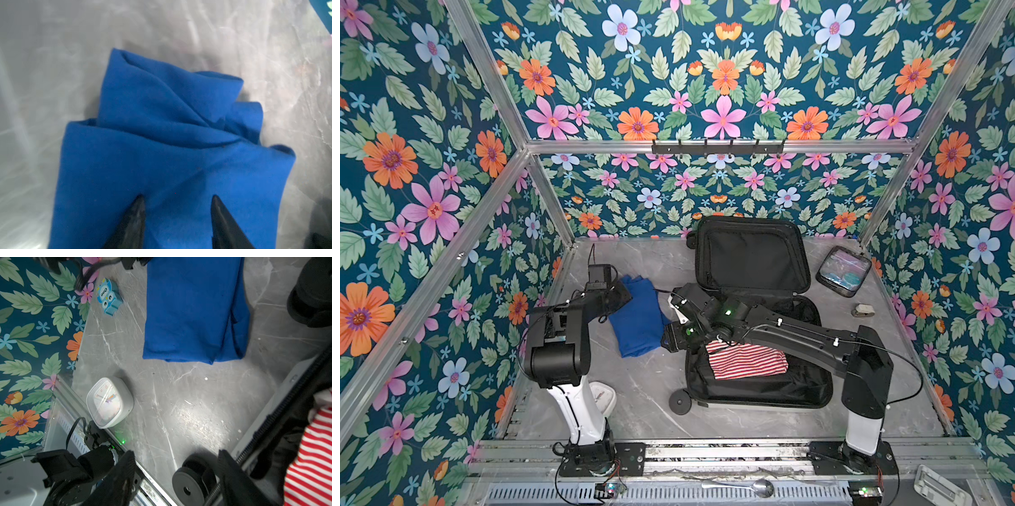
* **the blue shirt at 158,121 lateral offset from jaws:** left: 0.6 in
* **the blue shirt at 158,121 forward offset from the jaw tips along the approach axis:** 1.5 in
